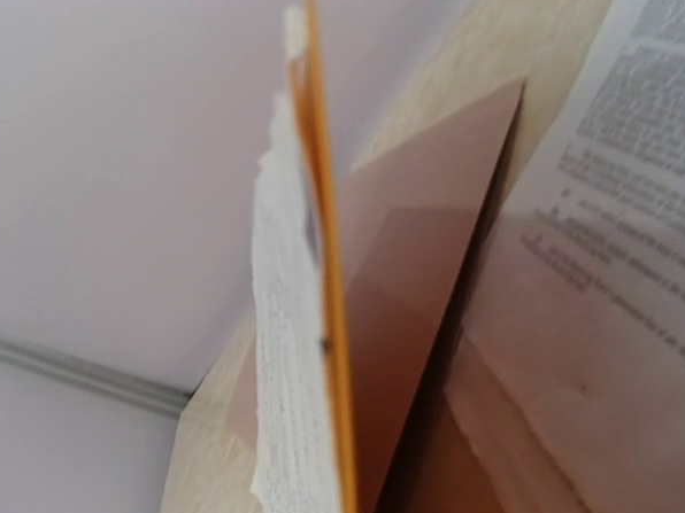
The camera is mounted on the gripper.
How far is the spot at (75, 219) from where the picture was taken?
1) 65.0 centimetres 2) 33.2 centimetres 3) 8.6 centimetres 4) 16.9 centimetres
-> 1
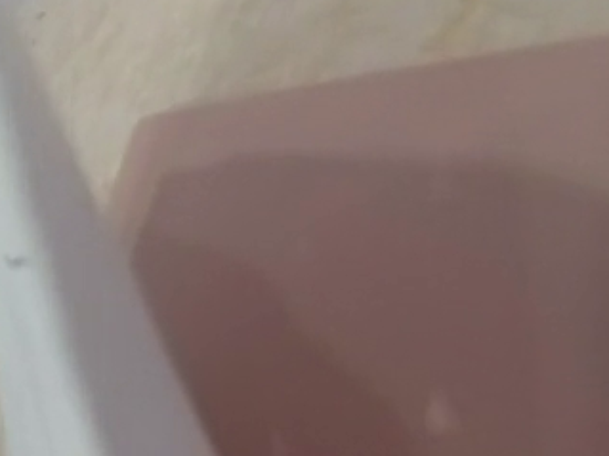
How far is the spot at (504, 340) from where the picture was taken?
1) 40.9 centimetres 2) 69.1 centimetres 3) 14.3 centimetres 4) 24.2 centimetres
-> 3
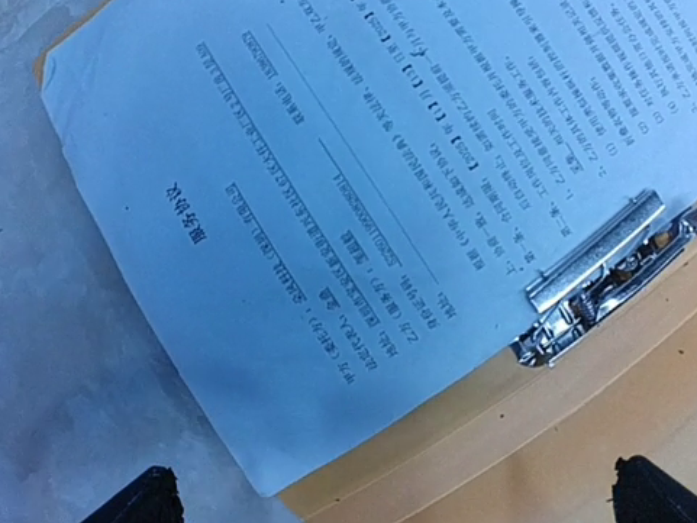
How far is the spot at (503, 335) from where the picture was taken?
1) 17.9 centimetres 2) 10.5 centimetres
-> 1
